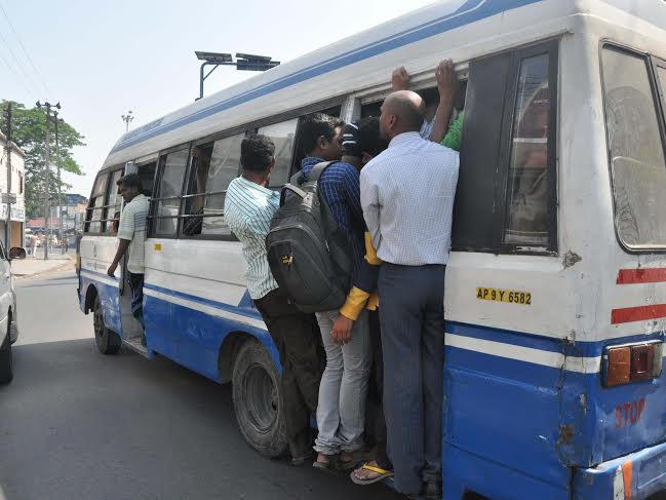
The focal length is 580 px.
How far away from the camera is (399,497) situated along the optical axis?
354 centimetres

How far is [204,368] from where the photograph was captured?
15.3ft

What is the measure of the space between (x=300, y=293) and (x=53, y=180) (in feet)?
160

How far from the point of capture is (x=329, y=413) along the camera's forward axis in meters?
3.17

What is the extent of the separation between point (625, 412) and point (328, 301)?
1362 mm

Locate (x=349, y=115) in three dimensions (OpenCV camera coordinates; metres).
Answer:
(0.10, -0.79, 3.42)

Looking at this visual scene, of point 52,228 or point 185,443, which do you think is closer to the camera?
point 185,443

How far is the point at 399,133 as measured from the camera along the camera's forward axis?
9.19 ft

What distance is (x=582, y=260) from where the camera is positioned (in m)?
2.15

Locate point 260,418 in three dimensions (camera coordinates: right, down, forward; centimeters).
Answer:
(-53, 123, 423)

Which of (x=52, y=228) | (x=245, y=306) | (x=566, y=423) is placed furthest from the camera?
(x=52, y=228)

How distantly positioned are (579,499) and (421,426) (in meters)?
0.74

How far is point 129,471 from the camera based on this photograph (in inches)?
154

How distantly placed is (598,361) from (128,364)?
19.6ft

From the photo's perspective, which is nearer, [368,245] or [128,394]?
[368,245]

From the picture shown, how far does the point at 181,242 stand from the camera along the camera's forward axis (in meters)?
5.05

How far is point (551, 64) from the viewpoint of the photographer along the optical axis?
233cm

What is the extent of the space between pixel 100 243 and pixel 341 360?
5.00m

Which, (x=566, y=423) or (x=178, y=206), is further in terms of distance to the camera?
(x=178, y=206)

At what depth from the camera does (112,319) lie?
6684mm

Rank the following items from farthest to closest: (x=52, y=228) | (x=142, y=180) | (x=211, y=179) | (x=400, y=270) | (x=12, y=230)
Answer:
1. (x=52, y=228)
2. (x=12, y=230)
3. (x=142, y=180)
4. (x=211, y=179)
5. (x=400, y=270)

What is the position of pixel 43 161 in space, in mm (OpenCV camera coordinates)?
(-22710, -6927, 45102)

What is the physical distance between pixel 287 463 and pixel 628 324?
2602mm
